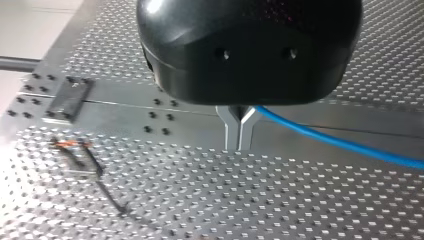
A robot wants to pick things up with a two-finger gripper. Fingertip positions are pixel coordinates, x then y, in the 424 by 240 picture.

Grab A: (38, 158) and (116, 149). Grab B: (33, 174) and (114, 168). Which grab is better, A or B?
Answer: A

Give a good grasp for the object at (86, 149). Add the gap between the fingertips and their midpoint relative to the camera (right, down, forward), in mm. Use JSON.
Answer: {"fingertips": [[44, 152], [109, 159]], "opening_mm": 67, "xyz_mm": [-136, 26, 299]}

